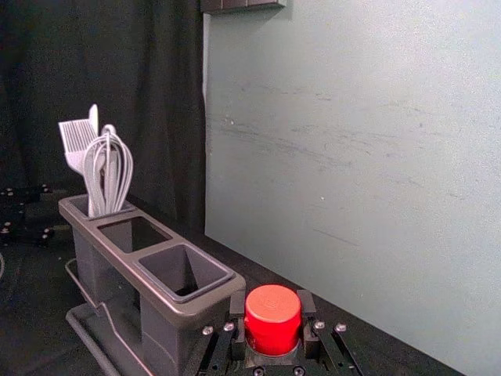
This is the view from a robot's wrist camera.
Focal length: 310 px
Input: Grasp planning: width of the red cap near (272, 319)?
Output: 2.5 cm
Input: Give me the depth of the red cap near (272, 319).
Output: 13.1 cm
